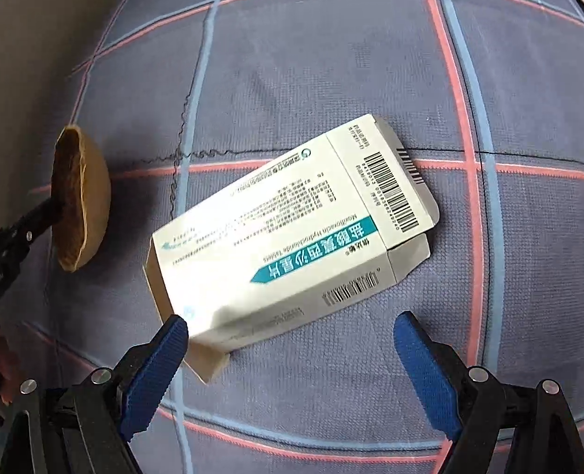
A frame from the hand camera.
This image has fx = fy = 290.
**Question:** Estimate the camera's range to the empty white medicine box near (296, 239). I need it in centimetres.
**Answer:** Roughly 11.9 cm

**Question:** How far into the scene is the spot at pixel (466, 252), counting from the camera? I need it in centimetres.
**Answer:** Roughly 11.9 cm

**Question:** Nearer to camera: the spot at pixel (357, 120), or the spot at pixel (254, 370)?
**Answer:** The spot at pixel (357, 120)

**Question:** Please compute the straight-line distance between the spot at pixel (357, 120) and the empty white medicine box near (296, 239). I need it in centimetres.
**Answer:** Roughly 6.0 cm

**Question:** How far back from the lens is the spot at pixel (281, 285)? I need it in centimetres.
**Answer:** Roughly 11.9 cm

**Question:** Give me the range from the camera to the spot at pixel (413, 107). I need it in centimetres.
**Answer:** Roughly 13.2 cm

